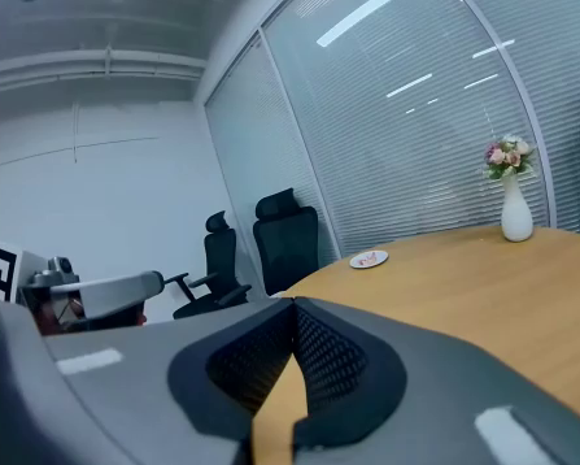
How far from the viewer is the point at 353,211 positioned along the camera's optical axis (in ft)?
3.431

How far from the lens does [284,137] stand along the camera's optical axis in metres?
1.176

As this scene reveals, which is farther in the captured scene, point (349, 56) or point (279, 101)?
point (279, 101)

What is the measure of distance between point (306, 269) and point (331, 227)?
0.949 feet

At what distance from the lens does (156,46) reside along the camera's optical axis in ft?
4.379

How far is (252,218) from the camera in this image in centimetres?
172.8

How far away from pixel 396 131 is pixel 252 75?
1.144m

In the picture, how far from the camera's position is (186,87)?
1805 mm

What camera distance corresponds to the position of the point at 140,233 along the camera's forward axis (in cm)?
156.2

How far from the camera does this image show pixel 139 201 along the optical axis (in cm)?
156.1

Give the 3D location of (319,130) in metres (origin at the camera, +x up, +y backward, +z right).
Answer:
(0.570, -0.997, 0.169)

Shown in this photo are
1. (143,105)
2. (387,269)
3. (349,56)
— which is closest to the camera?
(387,269)

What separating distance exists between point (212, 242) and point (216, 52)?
6.014ft

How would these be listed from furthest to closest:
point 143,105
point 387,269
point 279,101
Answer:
point 143,105 → point 279,101 → point 387,269

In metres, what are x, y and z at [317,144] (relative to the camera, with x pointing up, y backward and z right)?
(0.501, -1.042, 0.157)

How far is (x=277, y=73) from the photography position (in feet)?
3.289

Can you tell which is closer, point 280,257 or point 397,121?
point 397,121

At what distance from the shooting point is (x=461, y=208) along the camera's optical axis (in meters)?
0.659

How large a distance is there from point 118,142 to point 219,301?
6.005 ft

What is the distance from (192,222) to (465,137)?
2.084m

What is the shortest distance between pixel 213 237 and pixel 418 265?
1654 millimetres

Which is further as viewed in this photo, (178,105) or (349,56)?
(178,105)

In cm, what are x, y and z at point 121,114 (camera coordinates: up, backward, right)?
(114.3, -143.3, -177.8)
